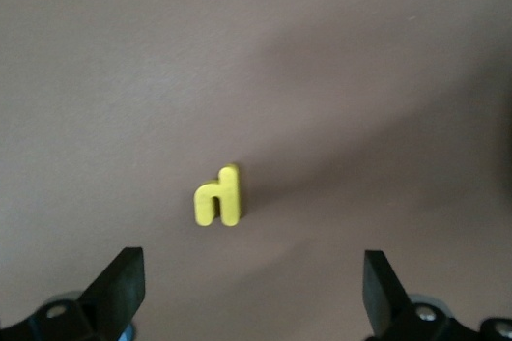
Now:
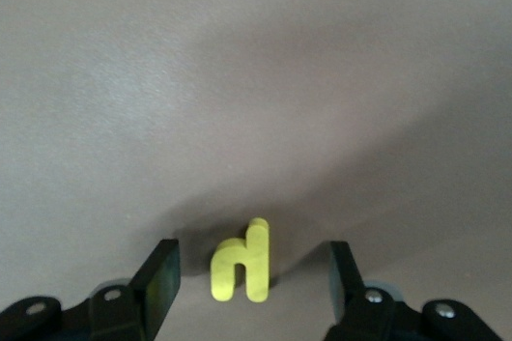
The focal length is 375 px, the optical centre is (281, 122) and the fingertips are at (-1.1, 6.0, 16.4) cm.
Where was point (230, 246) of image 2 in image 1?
[208, 184]
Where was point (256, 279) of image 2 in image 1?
[228, 206]
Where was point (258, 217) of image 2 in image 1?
[230, 163]
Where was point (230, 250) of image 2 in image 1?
[208, 188]
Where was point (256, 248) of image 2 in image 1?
[228, 185]
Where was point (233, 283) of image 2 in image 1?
[211, 210]
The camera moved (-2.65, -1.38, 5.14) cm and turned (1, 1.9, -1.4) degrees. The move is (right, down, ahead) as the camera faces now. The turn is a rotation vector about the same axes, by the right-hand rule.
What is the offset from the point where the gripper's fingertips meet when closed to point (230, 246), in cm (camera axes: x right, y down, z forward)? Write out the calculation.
Match in image 1: (208, 184)
Lens distortion: small
Without the rotation = (208, 184) rotated by (-1, -1.9, 1.4) degrees = (193, 189)
Disparity in y = 189 - 246 = -57 px
Pixels from centre = 189 - 122 = 67 px
Depth = (focal length * move down - pixels from centre * move ahead) / disparity = (375 * (-1.38) - 67 * 5.14) / (-57) = (-517.5 - 344.38) / (-57) = -861.88 / (-57) = 15.1 cm
Right of the camera = (x - centre x) * depth / focal length = (230 - 281) * 15.1 / 375 = -2.1 cm
Down from the camera = (y - centre y) * depth / focal length = (246 - 122) * 15.1 / 375 = 5.0 cm
Offset = (right, down, depth) - fingertips = (-2.1, 5.0, 15.1) - (-1.1, 6.0, 16.4) = (-1.0, -1.0, -1.3) cm
Is that point where the fingertips would close? maybe
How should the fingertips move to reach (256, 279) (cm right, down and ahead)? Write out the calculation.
Match in image 1: (228, 206)
Lens distortion: small
Without the rotation = (228, 206) rotated by (-1, -1.9, 1.4) degrees = (213, 212)
Disparity in y = 212 - 279 = -67 px
Pixels from centre = 212 - 122 = 90 px
Depth = (focal length * move down - pixels from centre * move ahead) / disparity = (375 * (-1.38) - 90 * 5.14) / (-67) = (-517.5 - 462.6) / (-67) = -980.1 / (-67) = 14.6 cm
Right of the camera = (x - centre x) * depth / focal length = (256 - 281) * 14.6 / 375 = -1.0 cm
Down from the camera = (y - centre y) * depth / focal length = (279 - 122) * 14.6 / 375 = 6.1 cm
Offset = (right, down, depth) - fingertips = (-1.0, 6.1, 14.6) - (-1.1, 6.0, 16.4) = (0.1, 0.1, -1.8) cm
Is that point where the fingertips would close? yes
